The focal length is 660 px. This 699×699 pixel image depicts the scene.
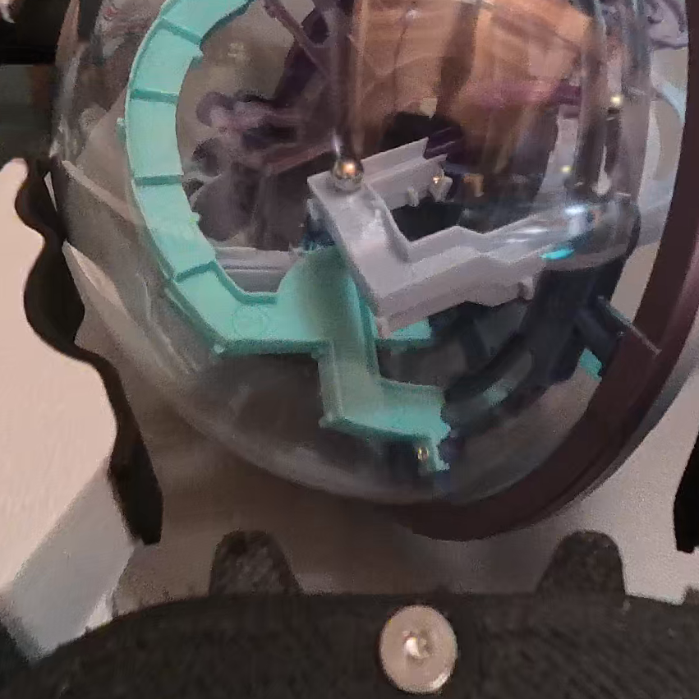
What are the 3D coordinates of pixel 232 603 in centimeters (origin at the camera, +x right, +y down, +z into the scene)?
(-0.8, 1.8, 6.0)

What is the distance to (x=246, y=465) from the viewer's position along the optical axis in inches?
8.01

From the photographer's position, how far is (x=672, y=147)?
0.091 m

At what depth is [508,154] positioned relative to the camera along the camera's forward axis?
0.092 meters

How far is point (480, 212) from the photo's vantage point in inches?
3.72

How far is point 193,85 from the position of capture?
0.339ft

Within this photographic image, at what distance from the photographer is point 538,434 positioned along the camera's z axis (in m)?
0.105

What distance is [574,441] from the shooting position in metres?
0.101

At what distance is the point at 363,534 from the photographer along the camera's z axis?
0.193 meters

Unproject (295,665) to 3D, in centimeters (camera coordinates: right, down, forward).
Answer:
(-0.3, 2.2, 5.7)

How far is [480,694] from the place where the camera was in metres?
0.054
